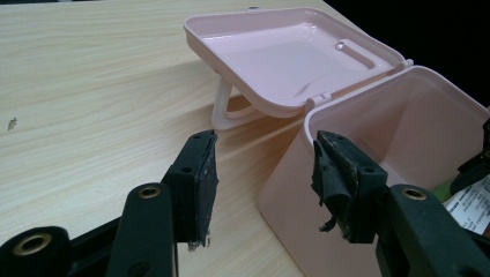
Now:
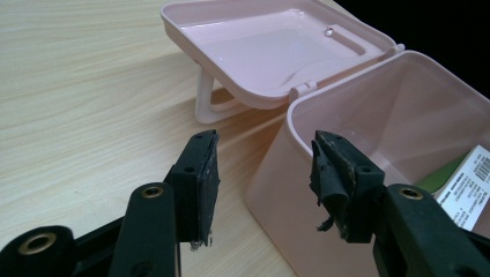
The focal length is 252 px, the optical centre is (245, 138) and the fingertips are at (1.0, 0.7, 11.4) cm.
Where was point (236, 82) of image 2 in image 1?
[254, 90]
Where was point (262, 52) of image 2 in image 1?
[277, 63]
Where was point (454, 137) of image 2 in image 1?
[461, 149]
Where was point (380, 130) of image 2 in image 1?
[389, 141]
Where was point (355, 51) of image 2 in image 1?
[365, 65]
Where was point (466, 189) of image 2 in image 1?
[474, 201]
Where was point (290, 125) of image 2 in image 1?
[307, 133]
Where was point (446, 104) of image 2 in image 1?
[453, 117]
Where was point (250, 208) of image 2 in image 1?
[262, 212]
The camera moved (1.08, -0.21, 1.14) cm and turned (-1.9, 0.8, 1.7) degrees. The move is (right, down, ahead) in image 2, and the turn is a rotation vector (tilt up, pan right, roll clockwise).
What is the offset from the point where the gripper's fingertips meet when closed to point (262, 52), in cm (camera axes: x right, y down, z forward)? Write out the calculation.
In image 1: (277, 63)
Lens distortion: small
Corrected for the turn = (277, 63) rotated by (1.9, -0.8, -1.7) degrees = (271, 53)
Shift in x = 271 - 262 = 9 px, too small to triangulate
Depth by eye ~ 25.6 cm
Right of the camera = (x - centre x) * depth / focal length = (262 - 245) * 25.6 / 252 = 1.7 cm
Down from the camera = (y - centre y) * depth / focal length = (52 - 138) * 25.6 / 252 = -8.7 cm
Offset = (right, down, depth) - fingertips = (1.7, -8.7, 25.6) - (1.0, 0.7, 11.4) = (0.7, -9.4, 14.2) cm
Is that point where the fingertips would close? no
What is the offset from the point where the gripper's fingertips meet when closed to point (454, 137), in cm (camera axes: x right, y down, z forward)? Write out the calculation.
In image 1: (461, 149)
Lens distortion: small
Corrected for the turn = (461, 149) rotated by (1.9, -0.8, -1.7) degrees = (455, 134)
Shift in y = 134 - 137 = -3 px, too small to triangulate
Depth by eye ~ 26.4 cm
Right of the camera ~ 22.3 cm
Down from the camera ~ -0.1 cm
Offset = (right, down, depth) - fingertips = (22.3, -0.1, 26.4) - (1.0, 0.7, 11.4) = (21.3, -0.8, 15.0) cm
Is that point where the fingertips would close? no
